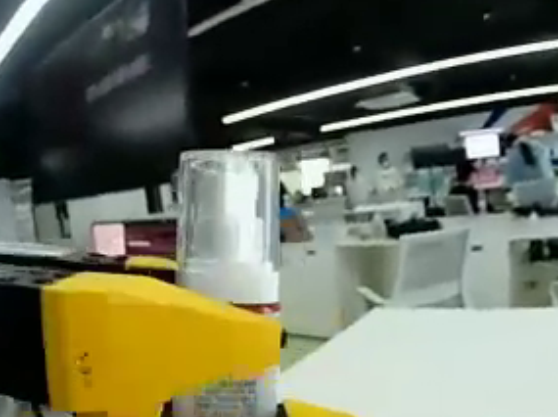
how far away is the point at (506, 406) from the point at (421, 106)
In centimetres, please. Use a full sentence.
distance from the point at (421, 106) to the point at (506, 406) is roughly 554.8 cm
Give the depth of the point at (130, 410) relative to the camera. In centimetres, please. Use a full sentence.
The point at (130, 410) has a depth from the camera of 7.3 cm.
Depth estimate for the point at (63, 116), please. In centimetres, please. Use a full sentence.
The camera is separated from the point at (63, 116) by 77.8 cm.
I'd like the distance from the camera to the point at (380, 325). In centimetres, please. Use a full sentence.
The camera is separated from the point at (380, 325) by 109.8 cm.
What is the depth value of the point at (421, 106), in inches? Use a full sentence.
The distance from the camera to the point at (421, 106) is 218.5 in.
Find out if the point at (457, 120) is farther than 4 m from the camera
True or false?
true
